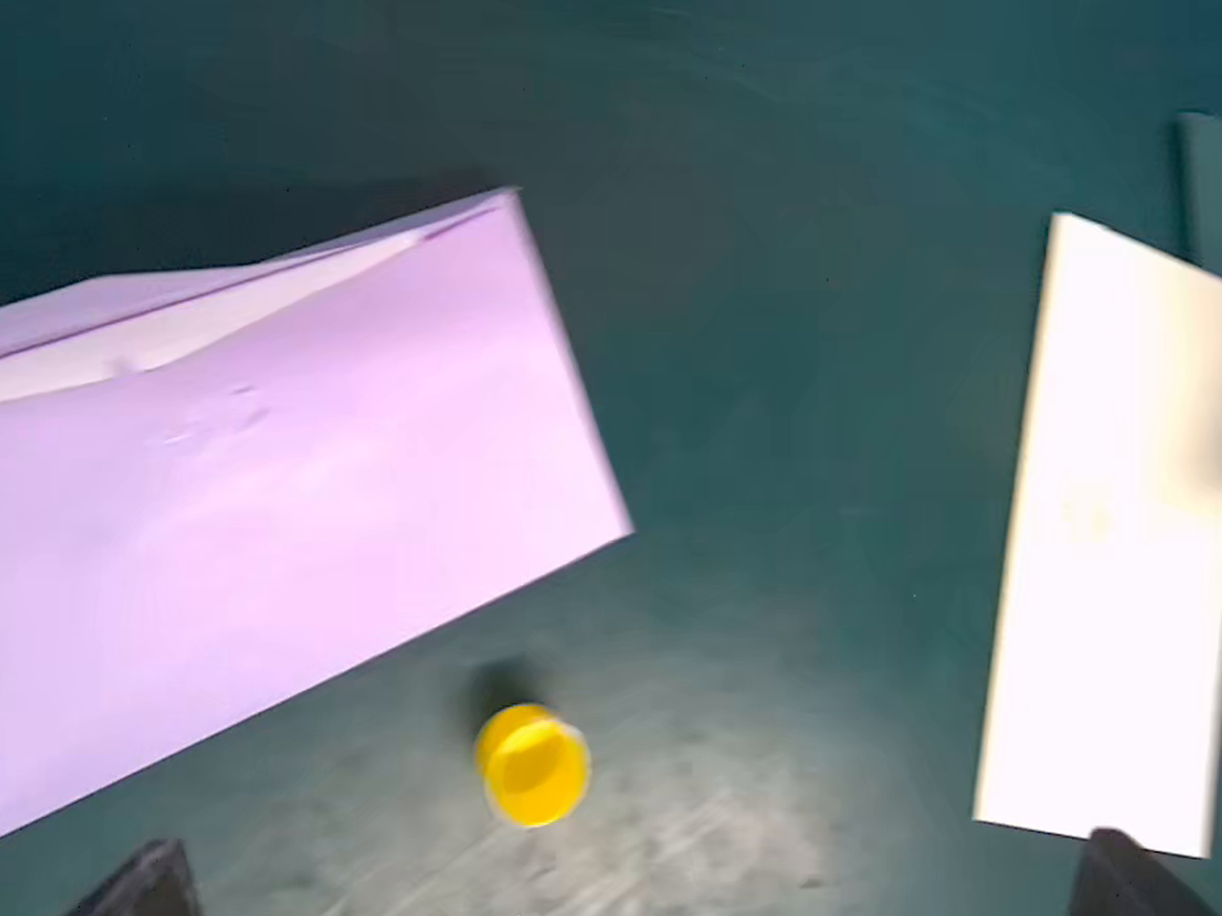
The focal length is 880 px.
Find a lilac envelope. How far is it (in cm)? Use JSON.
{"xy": [48, 534], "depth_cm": 22.9}
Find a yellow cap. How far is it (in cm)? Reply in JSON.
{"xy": [531, 754], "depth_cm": 24.6}
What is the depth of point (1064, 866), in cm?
32.6
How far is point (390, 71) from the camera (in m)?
0.271
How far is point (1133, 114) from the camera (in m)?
0.378
